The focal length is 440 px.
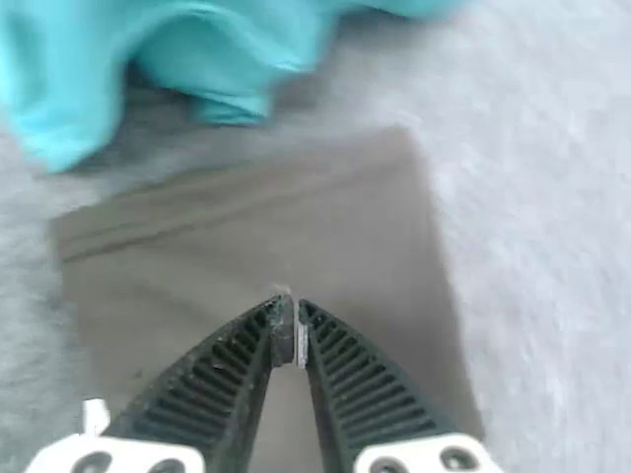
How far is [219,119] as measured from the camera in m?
0.199

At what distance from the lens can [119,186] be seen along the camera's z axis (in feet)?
0.643

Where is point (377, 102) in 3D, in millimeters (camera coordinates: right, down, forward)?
(26, -68, 224)

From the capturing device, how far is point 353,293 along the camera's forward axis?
0.226 m

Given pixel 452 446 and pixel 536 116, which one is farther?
pixel 536 116

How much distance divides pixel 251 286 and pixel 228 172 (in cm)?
5.5

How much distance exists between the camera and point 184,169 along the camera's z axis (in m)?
0.203

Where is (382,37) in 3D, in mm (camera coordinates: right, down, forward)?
(28, -100, 223)

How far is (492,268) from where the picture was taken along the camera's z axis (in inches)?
9.74

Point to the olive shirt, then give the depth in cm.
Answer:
(247, 247), 21.1 cm

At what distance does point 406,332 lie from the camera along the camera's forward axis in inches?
9.24

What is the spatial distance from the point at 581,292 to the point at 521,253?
48 mm

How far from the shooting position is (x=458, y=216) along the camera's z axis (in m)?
0.240

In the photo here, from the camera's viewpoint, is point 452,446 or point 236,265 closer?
point 452,446

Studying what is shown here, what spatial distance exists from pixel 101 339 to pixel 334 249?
0.113 meters

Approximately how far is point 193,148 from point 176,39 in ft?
0.172

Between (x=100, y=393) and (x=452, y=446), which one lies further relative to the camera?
(x=100, y=393)

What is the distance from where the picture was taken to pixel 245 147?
209 mm
